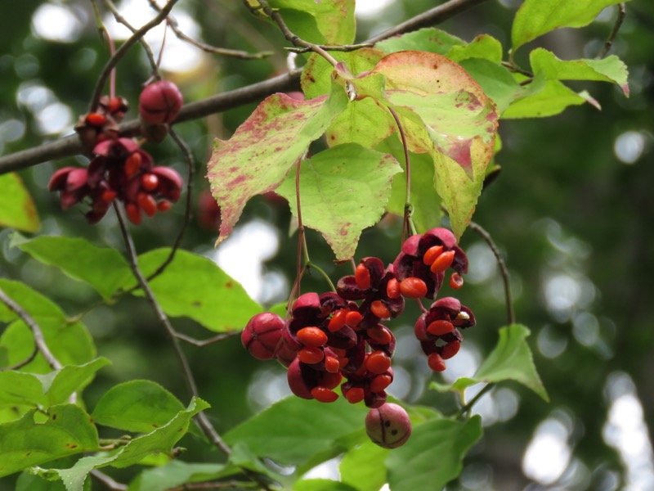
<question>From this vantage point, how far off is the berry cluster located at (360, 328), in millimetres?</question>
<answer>247 millimetres</answer>
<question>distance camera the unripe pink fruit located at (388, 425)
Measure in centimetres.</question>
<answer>28 centimetres</answer>
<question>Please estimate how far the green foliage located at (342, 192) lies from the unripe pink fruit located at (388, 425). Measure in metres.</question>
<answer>0.06 metres</answer>
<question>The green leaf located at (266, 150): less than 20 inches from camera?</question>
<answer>yes</answer>
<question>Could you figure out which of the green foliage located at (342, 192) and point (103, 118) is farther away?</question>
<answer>point (103, 118)</answer>
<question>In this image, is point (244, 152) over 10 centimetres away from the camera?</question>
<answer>yes</answer>
